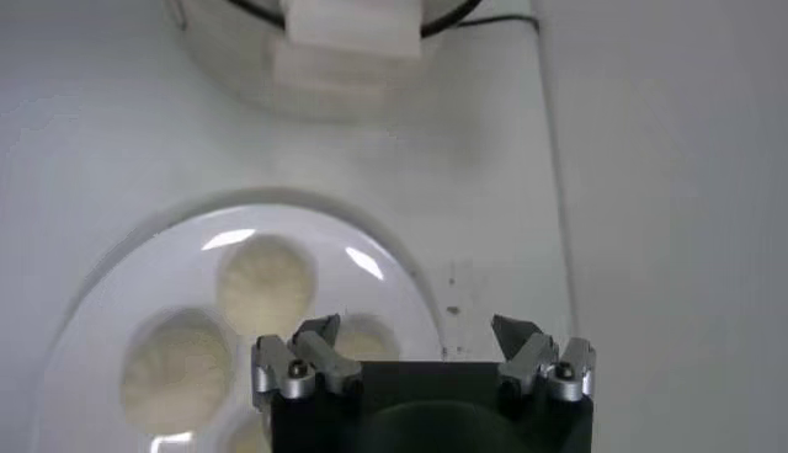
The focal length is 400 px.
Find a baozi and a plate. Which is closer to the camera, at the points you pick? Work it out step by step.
Baozi: pixel (265, 282), depth ~ 35.4 cm
Plate: pixel (123, 289), depth ~ 31.8 cm
Comparison: 31.8 < 35.4
Closer to the camera: plate
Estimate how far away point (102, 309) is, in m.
0.31
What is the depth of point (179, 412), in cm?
32.2
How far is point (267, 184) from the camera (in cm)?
37.2
